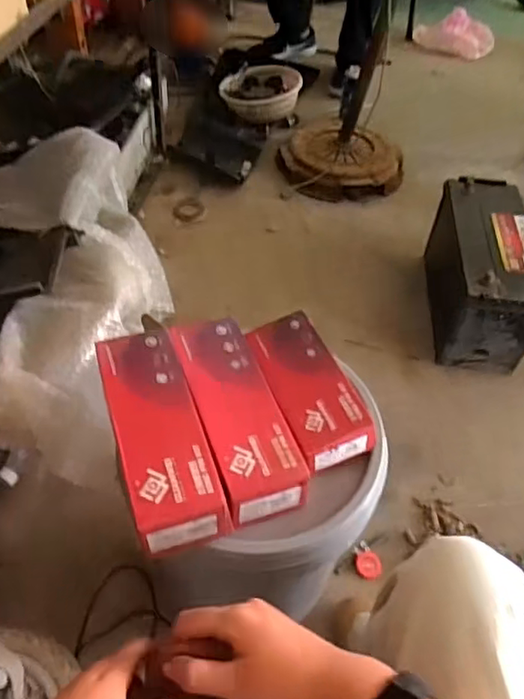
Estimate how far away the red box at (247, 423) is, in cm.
64.9
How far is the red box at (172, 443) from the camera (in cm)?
61.0
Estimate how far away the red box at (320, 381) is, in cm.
67.1
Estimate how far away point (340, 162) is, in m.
1.644
